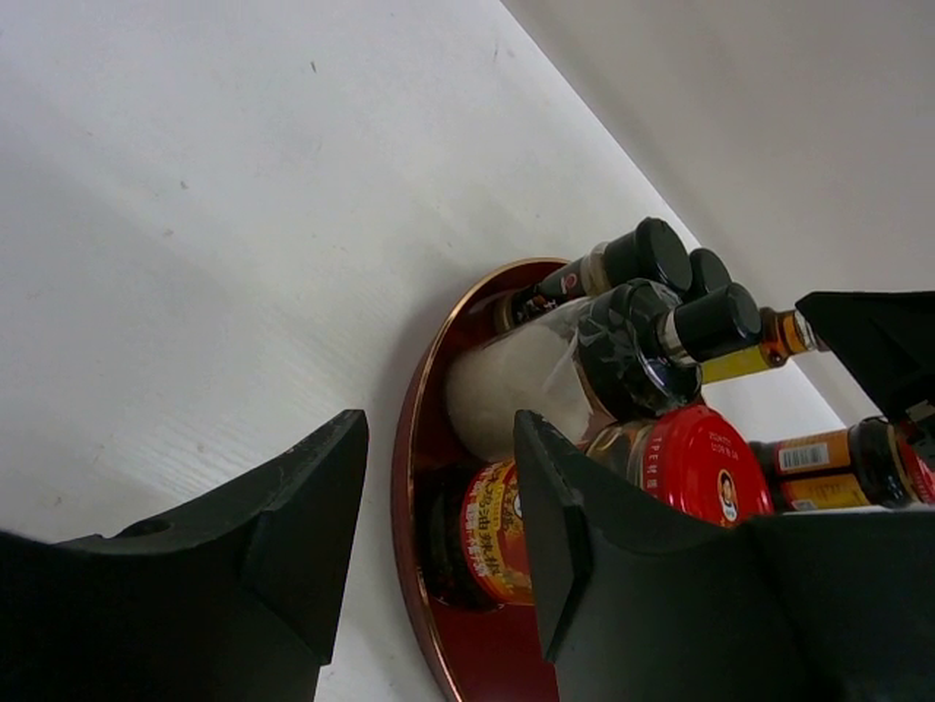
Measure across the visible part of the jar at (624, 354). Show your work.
Actual size ~ 14.5 cm
Endpoints: (449, 417), (756, 308)
Size in pixels = sqrt((756 - 449)**2 + (417 - 308)**2) = 326 px
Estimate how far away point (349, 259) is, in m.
0.283
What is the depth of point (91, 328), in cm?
19.9
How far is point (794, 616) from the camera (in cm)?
3.4
